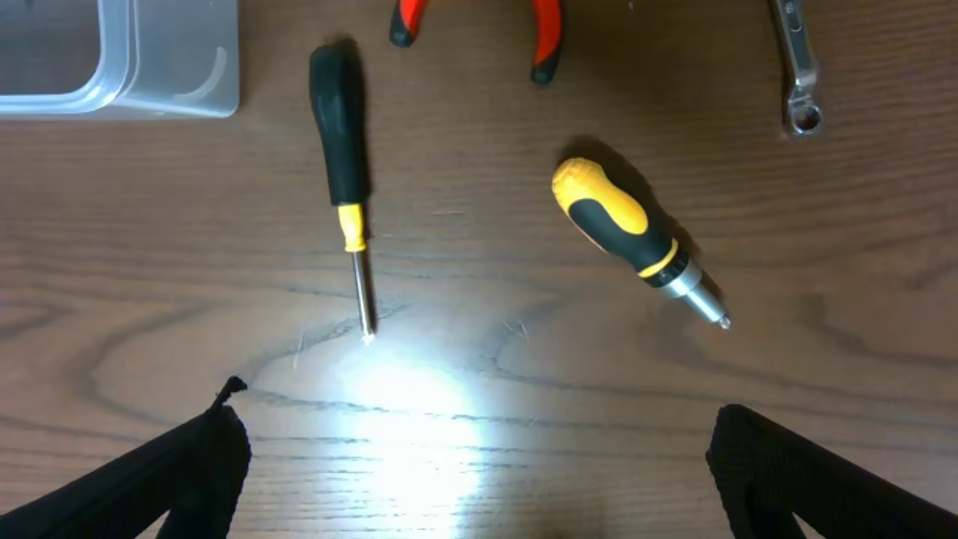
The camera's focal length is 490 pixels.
Input: need width of the stubby yellow-and-black screwdriver located at column 606, row 214
Output: My estimate is 21 mm.
Input: Need to know how long the stubby yellow-and-black screwdriver located at column 606, row 214 is before moving on.
Output: 111 mm, roughly.
Input: If I drew a straight line from the container located at column 105, row 59 to the wrench located at column 803, row 111, how long would it be?
Output: Somewhere around 289 mm.
